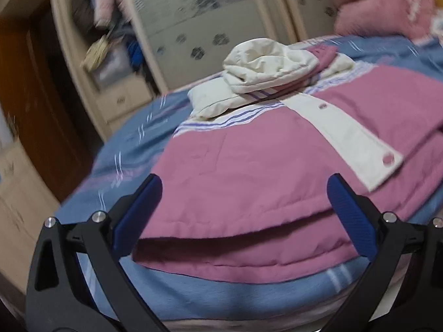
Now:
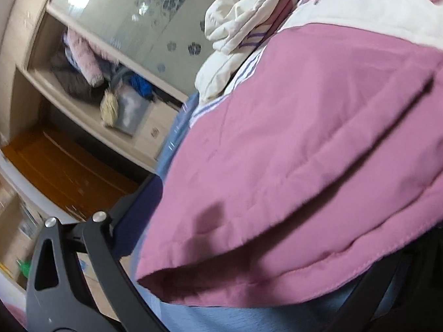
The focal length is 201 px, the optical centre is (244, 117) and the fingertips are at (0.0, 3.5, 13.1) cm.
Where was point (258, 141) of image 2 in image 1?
[249, 184]
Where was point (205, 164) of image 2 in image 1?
[197, 176]
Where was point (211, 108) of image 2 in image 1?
[201, 127]
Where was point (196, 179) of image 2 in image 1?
[187, 184]
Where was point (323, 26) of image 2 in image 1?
[315, 131]
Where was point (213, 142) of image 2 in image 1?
[208, 163]
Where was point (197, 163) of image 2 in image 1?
[187, 171]
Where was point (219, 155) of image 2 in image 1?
[213, 177]
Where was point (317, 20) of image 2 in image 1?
[314, 123]
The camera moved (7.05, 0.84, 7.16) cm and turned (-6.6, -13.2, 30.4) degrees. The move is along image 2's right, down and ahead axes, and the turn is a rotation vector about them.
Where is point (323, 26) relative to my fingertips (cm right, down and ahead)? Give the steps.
In image 1: (315, 131)
Lens distortion: too large to triangulate
Depth: about 16.4 cm
Right of the camera: about 7.4 cm
Down from the camera: about -8.5 cm
From the fingertips = (right, down, depth) - fingertips = (7.4, -8.5, 16.4) - (0.0, 3.5, 13.1) = (7.4, -12.0, 3.3) cm
If I closed now, would that point be between the fingertips? no
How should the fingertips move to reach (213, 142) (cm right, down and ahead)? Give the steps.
In image 1: (208, 163)
Lens distortion: small
Without the rotation = (208, 163) rotated by (6.6, 13.2, -30.4) degrees = (274, 140)
Shift in x = 274 - 213 = 61 px
Pixels from centre = 274 - 244 = 30 px
Depth = (focal length * move right - pixels from centre * move ahead) / shift = (201 * 7.05 - 30 * 7.16) / 61 = (1417.05 - 214.8) / 61 = 1202.25 / 61 = 19.7 cm
Right of the camera = (x - centre x) * depth / focal length = (213 - 244) * 19.7 / 201 = -3.0 cm
Down from the camera = (y - centre y) * depth / focal length = (142 - 117) * 19.7 / 201 = 2.5 cm
From the fingertips = (right, down, depth) - fingertips = (-3.0, 2.5, 19.7) - (0.0, 3.5, 13.1) = (-3.0, -1.0, 6.6) cm
If I closed now, would that point be between the fingertips? no
